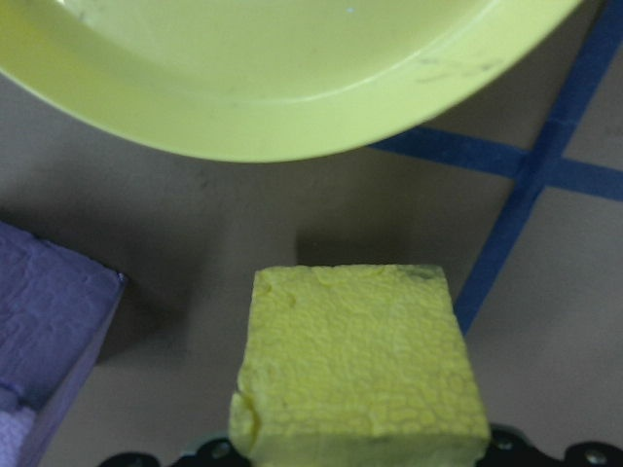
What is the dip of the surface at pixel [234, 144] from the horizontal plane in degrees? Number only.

50

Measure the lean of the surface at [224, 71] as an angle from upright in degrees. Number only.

78

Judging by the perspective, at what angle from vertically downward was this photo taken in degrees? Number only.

32

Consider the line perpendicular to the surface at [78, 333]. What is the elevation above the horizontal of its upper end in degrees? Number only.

1

